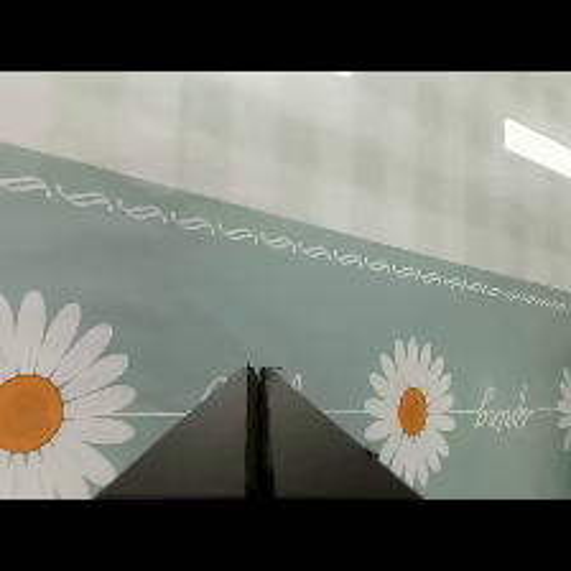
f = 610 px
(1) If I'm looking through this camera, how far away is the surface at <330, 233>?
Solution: Its depth is about 452 mm.
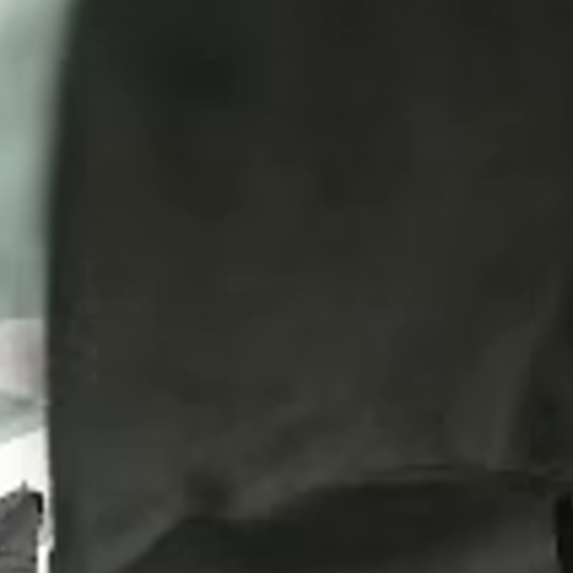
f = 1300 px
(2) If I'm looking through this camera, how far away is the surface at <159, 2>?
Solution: Its depth is about 168 mm.
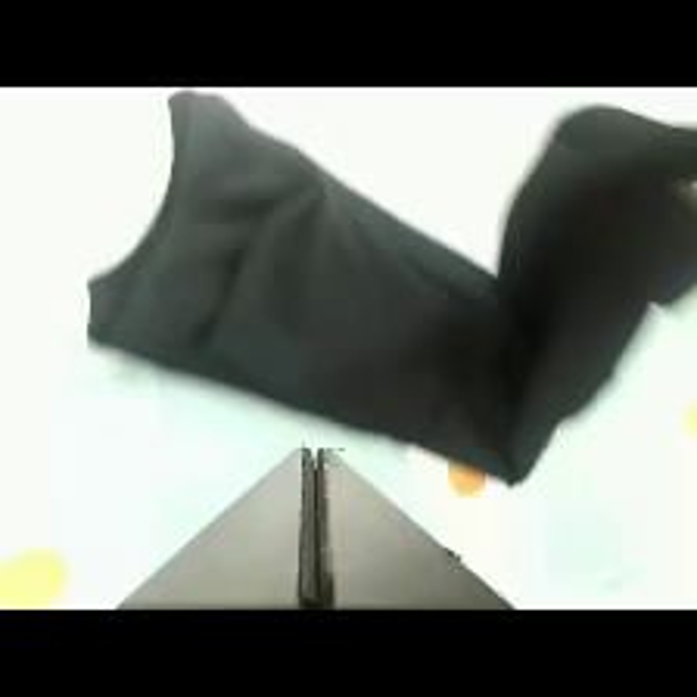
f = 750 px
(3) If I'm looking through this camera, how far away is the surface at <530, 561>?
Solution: Its depth is about 581 mm.
